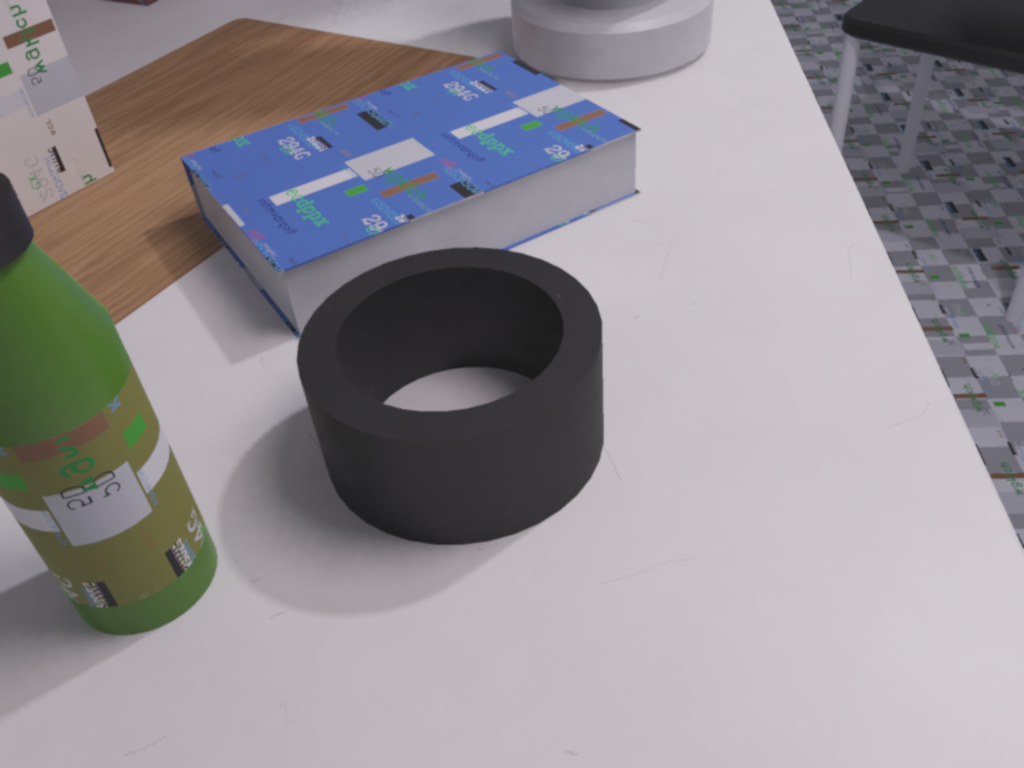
Prompt: Give me the depth of the point at <725, 521>.
Response: 301 millimetres

Prompt: Distance from the point at <452, 77> to the book at <410, 177>?
Response: 106 millimetres

Prompt: Quick one: depth of the book at <410, 177>?
Response: 416 millimetres

Prompt: How far is the point at <673, 213> from me, looking through this camera?
Response: 441 millimetres

Prompt: Compute the depth of the point at <75, 694> in camera coordinates.
Response: 272 millimetres

Prompt: What's nearer the camera in this picture, the point at <458, 486> or the point at <452, 77>?
Response: the point at <458, 486>

